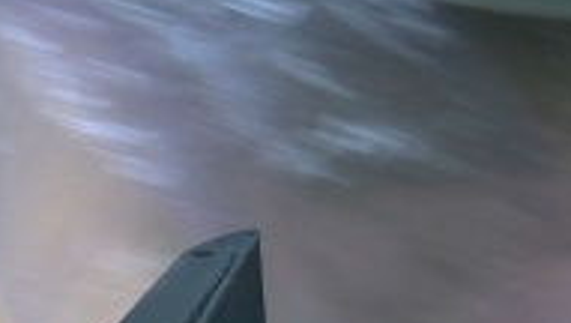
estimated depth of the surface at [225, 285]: 85 millimetres
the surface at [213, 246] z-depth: 98 millimetres
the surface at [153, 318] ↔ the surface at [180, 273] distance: 12 millimetres
